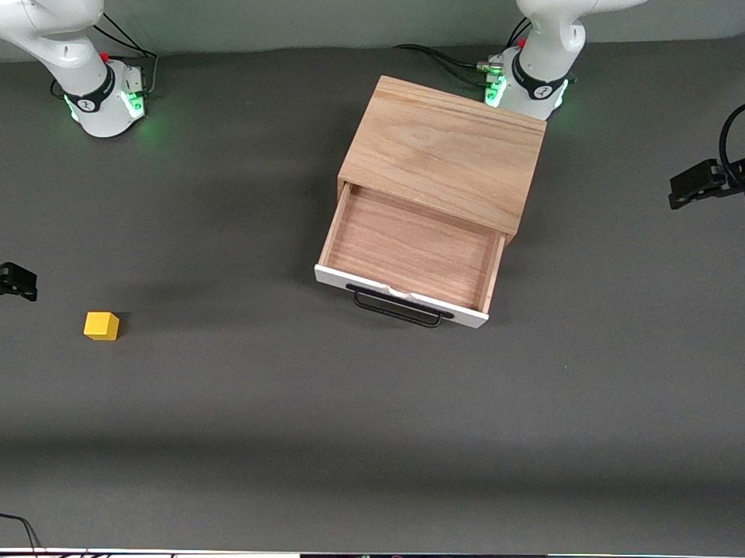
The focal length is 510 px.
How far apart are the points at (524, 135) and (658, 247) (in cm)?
42.8
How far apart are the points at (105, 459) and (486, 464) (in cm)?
73.9
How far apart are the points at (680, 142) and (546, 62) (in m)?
0.428
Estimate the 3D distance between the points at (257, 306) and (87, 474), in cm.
46.8
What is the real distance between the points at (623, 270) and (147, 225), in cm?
105.7
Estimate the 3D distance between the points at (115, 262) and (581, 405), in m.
1.024
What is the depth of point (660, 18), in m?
1.241
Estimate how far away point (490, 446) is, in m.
0.974
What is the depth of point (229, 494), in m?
0.968
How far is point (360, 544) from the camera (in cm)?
92.9
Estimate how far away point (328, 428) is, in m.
1.001
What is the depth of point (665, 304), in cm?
105.5
